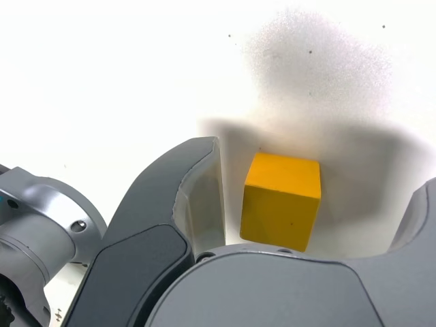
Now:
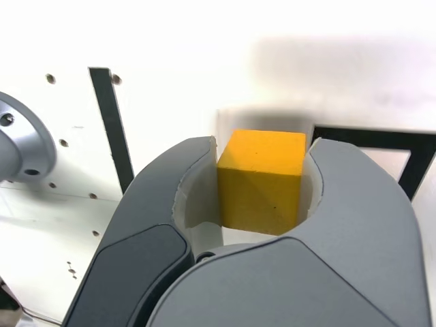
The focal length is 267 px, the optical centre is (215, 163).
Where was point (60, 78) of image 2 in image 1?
hidden
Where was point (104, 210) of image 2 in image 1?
hidden
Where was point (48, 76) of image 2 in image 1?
hidden
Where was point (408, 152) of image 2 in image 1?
out of view
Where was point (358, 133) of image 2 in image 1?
out of view
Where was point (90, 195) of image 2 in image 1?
hidden
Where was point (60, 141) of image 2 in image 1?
hidden
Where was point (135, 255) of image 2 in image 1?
on the gripper
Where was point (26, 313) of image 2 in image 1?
out of view
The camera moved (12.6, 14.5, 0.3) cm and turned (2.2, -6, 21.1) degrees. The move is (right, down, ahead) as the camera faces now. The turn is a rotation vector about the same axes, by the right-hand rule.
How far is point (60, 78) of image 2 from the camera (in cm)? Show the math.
Match in image 1: hidden, so can't triangulate
Depth by eye ≈ 23.5 cm
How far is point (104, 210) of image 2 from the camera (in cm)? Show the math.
Match in image 1: hidden, so can't triangulate
Depth by eye ≈ 31.9 cm
